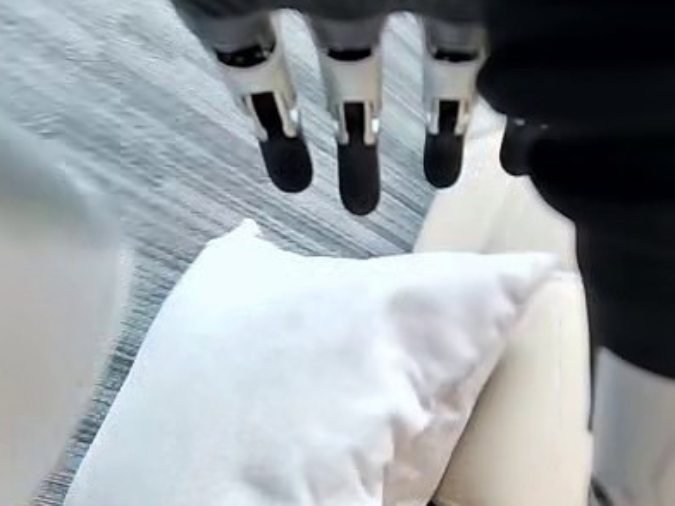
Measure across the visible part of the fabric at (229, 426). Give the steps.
Actual span ≈ 27.1 cm
Endpoints: (124, 385), (423, 504)
Apparent span = sqrt((423 - 124)^2 + (504 - 385)^2) = 322 px
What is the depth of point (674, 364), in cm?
6.8
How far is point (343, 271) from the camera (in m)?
0.375
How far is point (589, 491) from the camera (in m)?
0.093
